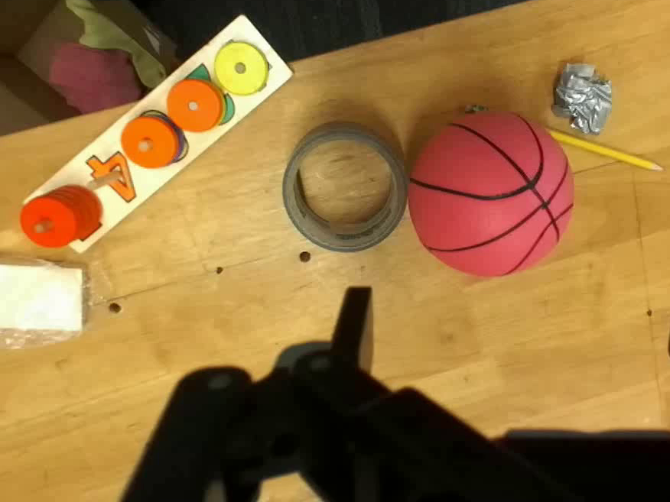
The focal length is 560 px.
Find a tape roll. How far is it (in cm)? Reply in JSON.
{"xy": [345, 242], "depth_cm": 43.0}
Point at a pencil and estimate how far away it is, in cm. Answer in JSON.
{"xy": [603, 150], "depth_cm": 46.8}
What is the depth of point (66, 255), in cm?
43.7
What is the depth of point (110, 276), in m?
0.448
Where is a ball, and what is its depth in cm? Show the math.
Position in the image: (491, 195)
Endpoints: (453, 268), (527, 121)
Size in pixels = sqrt((527 - 453)**2 + (268 - 121)**2) = 165 px
Physical size ~ 11.1 cm
Distance = focal length * physical size / size in pixels = 560 * 11.1 / 165 = 37.7 cm
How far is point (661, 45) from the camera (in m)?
0.454
